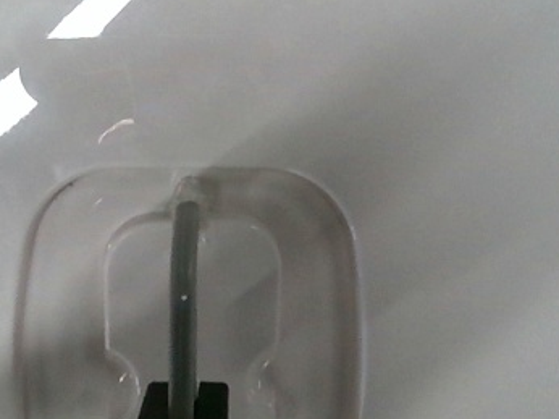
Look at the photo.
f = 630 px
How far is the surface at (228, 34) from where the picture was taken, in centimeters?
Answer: about 15.7 cm
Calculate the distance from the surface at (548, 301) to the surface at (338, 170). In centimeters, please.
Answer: about 7.7 cm
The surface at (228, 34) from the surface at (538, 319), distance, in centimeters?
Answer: about 12.5 cm
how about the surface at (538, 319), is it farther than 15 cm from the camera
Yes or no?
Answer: yes
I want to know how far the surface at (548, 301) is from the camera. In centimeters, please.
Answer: about 19.5 cm
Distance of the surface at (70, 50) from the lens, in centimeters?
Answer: about 15.3 cm
